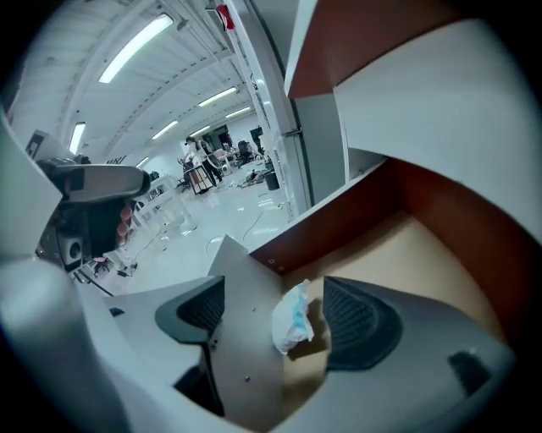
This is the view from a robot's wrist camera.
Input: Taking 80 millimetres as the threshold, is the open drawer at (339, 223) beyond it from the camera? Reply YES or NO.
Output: YES
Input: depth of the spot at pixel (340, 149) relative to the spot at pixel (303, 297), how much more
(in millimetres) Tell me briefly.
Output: Depth-wise, the spot at pixel (340, 149) exceeds the spot at pixel (303, 297) by 167 millimetres.
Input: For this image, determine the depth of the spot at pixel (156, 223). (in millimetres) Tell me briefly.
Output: The spot at pixel (156, 223) sits 2125 millimetres from the camera.
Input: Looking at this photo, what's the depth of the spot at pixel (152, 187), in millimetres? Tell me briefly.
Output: Along the camera's viewing axis, the spot at pixel (152, 187) is 1178 millimetres out.
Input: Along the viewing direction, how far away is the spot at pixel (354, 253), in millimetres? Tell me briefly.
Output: In this image, the depth of the spot at pixel (354, 253) is roughly 187 millimetres.
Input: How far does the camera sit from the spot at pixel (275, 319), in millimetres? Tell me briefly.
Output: The distance from the camera to the spot at pixel (275, 319) is 162 millimetres.
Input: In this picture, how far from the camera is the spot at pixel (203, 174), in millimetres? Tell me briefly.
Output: The distance from the camera to the spot at pixel (203, 174) is 3311 millimetres.
